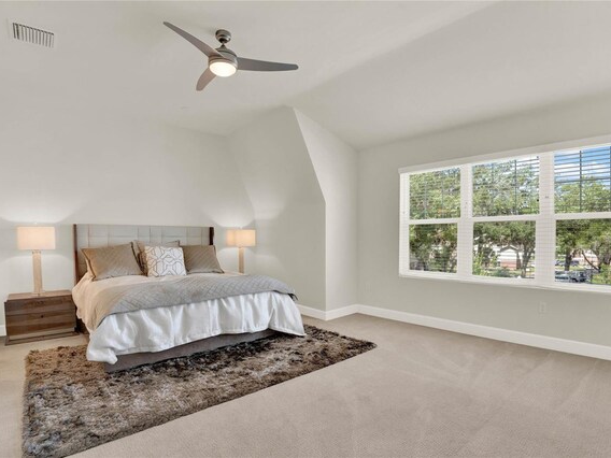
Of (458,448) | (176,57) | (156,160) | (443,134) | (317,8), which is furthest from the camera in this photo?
(156,160)

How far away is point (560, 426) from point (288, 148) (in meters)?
3.91

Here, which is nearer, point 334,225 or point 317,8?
point 317,8

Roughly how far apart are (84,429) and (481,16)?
12.4ft

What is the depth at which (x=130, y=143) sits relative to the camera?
4957 millimetres

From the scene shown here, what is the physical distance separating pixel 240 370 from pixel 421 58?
3121mm

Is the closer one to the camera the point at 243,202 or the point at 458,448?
the point at 458,448

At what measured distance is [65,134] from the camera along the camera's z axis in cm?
450

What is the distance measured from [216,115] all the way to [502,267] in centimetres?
397

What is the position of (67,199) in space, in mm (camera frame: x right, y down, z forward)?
(-2903, -361, 4523)

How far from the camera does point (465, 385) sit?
2.67 meters

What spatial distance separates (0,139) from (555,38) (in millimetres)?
5474

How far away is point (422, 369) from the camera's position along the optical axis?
9.87 feet

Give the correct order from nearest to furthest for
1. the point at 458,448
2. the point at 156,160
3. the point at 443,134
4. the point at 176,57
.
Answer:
the point at 458,448
the point at 176,57
the point at 443,134
the point at 156,160

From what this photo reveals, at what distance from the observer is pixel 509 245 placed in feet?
12.6

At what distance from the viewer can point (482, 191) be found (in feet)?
13.4

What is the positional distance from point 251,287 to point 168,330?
2.82 feet

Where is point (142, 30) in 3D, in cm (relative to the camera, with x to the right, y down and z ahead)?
(-126, -154, 284)

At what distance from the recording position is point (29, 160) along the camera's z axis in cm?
428

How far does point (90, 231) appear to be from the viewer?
4.63 metres

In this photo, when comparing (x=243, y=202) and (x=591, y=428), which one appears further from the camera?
(x=243, y=202)

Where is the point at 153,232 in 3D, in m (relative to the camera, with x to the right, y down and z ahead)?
(-2.11, 0.05, 5.10)

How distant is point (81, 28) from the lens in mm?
2828
